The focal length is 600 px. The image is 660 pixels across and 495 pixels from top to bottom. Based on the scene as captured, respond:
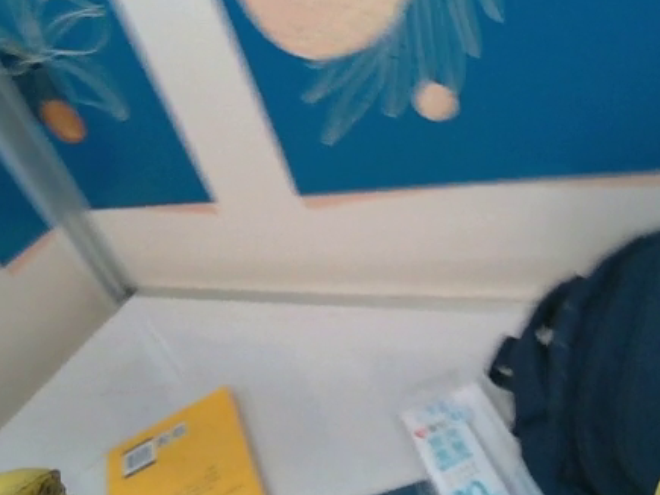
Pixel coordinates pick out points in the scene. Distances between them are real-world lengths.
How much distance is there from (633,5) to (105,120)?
58.8cm

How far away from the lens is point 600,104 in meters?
0.476

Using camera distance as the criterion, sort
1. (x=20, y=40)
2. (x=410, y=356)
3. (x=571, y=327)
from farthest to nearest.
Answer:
(x=20, y=40), (x=410, y=356), (x=571, y=327)

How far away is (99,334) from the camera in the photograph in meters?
0.826

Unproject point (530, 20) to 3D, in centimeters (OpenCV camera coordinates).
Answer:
(15.5, -17.4, 46.3)

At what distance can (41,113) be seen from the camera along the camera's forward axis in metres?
0.793

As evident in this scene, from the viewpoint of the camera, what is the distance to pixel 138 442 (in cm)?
59.7

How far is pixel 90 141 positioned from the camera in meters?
0.784

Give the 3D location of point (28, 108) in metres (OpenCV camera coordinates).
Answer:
(-0.394, -0.180, 0.797)

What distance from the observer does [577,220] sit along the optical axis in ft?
1.783

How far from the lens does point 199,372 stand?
0.681 metres

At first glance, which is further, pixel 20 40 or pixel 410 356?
pixel 20 40

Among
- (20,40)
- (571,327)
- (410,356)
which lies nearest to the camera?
(571,327)

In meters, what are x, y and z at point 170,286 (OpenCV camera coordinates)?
(-0.240, 0.060, 0.902)

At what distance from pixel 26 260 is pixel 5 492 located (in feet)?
2.766

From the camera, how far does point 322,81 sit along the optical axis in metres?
0.577

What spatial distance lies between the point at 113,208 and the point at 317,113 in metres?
0.391

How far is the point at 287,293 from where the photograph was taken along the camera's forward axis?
2.532ft

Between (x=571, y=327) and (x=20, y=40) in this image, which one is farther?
(x=20, y=40)

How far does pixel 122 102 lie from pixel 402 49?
36.2 centimetres

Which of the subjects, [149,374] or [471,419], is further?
[149,374]

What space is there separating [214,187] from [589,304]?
45.5cm

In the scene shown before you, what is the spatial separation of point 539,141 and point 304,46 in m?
0.231
